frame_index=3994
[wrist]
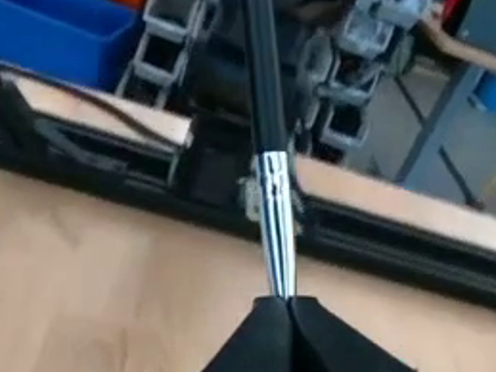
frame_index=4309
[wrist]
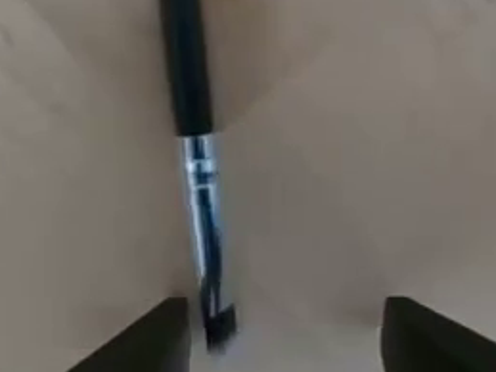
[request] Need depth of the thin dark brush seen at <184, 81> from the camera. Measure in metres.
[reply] approximately 0.10 meters
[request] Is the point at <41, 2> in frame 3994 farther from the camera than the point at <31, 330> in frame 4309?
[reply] yes
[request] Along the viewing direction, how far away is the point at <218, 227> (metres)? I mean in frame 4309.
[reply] approximately 0.11 meters
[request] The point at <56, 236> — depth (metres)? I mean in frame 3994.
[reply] approximately 0.42 meters
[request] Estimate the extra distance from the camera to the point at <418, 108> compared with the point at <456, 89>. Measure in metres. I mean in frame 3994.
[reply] approximately 1.17 meters
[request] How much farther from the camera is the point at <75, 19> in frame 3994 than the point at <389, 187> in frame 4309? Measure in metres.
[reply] 2.04 meters
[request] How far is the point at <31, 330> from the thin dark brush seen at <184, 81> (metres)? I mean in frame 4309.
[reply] approximately 0.05 meters
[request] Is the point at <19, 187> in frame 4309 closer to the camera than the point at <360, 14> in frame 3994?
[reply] yes
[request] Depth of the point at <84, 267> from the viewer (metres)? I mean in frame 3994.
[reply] approximately 0.40 meters
